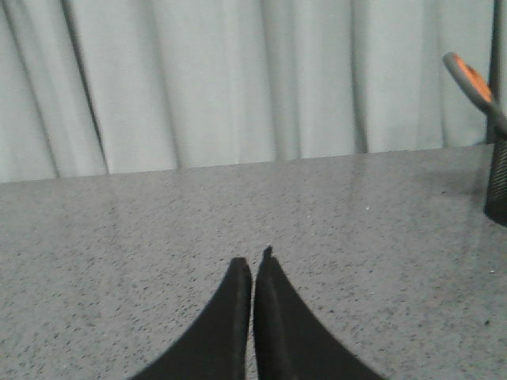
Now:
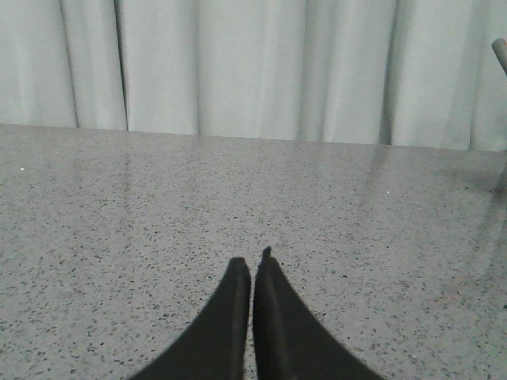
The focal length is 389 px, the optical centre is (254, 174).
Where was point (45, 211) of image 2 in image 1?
[34, 281]
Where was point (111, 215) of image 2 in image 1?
[99, 275]
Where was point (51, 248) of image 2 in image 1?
[45, 321]
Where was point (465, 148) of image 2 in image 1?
[439, 146]
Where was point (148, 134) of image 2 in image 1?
[129, 175]
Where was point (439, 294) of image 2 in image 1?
[422, 318]
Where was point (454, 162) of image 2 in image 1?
[429, 164]
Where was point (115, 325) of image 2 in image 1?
out of view
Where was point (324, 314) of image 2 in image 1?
hidden
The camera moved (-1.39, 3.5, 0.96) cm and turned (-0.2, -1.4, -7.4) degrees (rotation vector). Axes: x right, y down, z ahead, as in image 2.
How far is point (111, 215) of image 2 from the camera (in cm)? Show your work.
Match in image 1: (99, 275)
Lens distortion: small
Corrected for the turn = (99, 275) rotated by (0.2, 1.4, 7.4) degrees = (99, 253)
Disparity in y = 253 - 215 = 38 px
Pixels from centre = 253 - 174 = 79 px
Depth = (focal length · move down - pixels from centre · move ahead) / disparity = (389 · 3.5 - 79 · 0.96) / 38 = (1361.5 - 75.84) / 38 = 1285.66 / 38 = 33.8 cm
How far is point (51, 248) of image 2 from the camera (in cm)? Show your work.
Match in image 1: (45, 321)
Lens distortion: small
Corrected for the turn = (45, 321) rotated by (0.2, 1.4, 7.4) degrees = (41, 290)
Disparity in y = 290 - 248 = 42 px
Pixels from centre = 290 - 174 = 116 px
Depth = (focal length · move down - pixels from centre · move ahead) / disparity = (389 · 3.5 - 116 · 0.96) / 42 = (1361.5 - 111.36) / 42 = 1250.14 / 42 = 29.8 cm
